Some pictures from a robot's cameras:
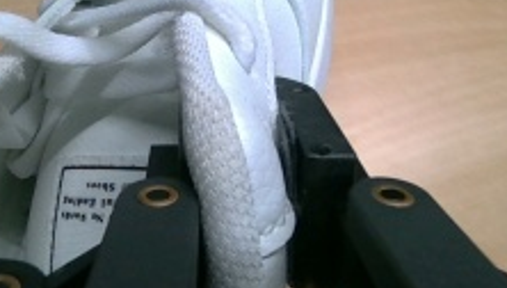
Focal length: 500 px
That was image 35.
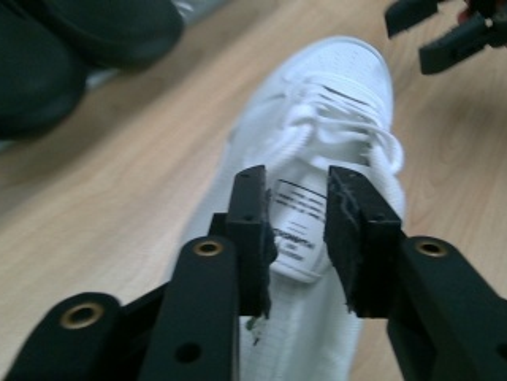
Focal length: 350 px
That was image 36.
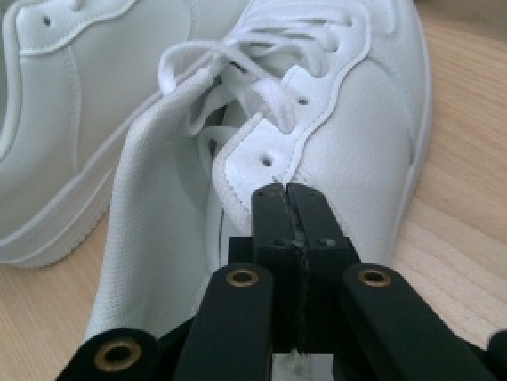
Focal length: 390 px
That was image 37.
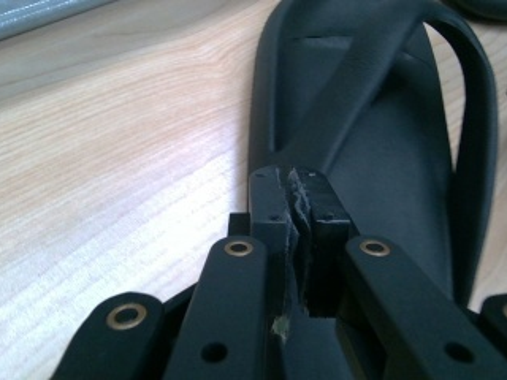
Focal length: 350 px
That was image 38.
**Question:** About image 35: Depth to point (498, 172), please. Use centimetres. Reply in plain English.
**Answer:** Looking through the camera, point (498, 172) is about 28.3 cm away.

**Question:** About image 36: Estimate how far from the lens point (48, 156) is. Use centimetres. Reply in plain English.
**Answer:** The estimated depth of point (48, 156) from the camera is 22.4 cm.

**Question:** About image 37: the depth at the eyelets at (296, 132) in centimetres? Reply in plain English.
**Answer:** The eyelets at (296, 132) is at a depth of 12.6 cm.

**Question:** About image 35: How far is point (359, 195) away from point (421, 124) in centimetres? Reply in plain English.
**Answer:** Taking depth into account, point (359, 195) and point (421, 124) are 21.7 cm apart.

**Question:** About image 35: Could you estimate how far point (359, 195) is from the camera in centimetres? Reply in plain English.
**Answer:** Point (359, 195) is at a depth of 7.8 cm.

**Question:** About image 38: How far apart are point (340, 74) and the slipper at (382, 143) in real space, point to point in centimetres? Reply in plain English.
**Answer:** Between point (340, 74) and the slipper at (382, 143), the distance is 4.9 cm.

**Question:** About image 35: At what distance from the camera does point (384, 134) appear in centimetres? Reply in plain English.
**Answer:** The distance from the camera to point (384, 134) is 27.1 cm.

